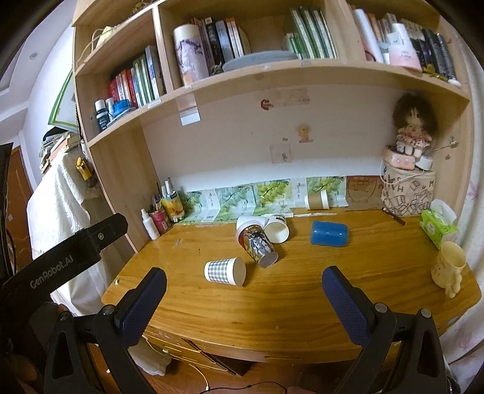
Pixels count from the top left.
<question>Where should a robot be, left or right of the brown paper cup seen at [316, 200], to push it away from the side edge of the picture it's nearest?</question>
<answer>right</answer>
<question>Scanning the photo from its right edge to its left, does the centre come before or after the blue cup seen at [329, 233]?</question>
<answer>after</answer>
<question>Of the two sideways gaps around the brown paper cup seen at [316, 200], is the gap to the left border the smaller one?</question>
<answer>no</answer>
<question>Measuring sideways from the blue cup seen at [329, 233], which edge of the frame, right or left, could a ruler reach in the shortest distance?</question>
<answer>right</answer>
